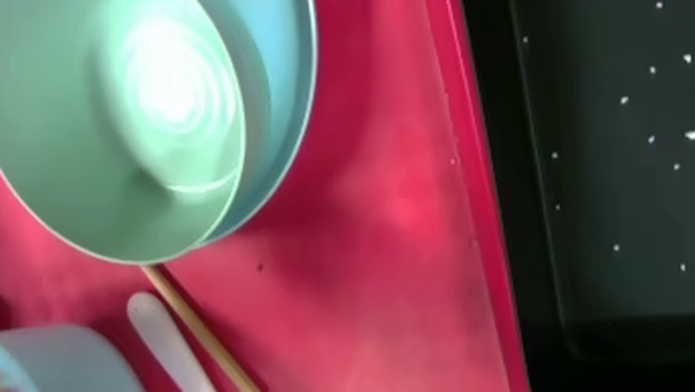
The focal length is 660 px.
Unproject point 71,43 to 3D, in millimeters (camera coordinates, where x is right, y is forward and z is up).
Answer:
(-115, 285, 63)

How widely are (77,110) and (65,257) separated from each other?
8.8 centimetres

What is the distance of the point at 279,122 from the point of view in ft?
0.826

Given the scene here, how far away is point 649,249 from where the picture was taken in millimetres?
236

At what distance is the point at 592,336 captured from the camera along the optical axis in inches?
9.92

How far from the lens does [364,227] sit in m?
0.276

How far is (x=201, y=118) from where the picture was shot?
286 millimetres

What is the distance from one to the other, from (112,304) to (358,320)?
0.441 ft

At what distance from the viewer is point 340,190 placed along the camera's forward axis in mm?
276

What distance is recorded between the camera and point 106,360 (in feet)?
1.091

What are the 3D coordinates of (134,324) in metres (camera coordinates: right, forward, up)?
(-0.105, 0.328, -0.064)

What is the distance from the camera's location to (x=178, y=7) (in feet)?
0.903

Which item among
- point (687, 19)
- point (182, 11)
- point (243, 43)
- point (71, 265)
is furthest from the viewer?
point (71, 265)

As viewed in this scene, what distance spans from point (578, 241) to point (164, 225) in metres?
0.170

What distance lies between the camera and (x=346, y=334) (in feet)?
0.962

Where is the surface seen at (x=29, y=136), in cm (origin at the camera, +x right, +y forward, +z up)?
(-13.0, 27.8, 2.4)

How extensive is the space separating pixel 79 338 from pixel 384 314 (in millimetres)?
162

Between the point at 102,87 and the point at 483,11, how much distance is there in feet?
0.570

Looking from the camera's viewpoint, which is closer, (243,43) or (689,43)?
(689,43)

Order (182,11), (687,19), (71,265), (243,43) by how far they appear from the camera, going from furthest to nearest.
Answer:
1. (71,265)
2. (182,11)
3. (243,43)
4. (687,19)

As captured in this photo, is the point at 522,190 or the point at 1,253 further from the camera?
the point at 1,253

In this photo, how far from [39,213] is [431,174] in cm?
15.9
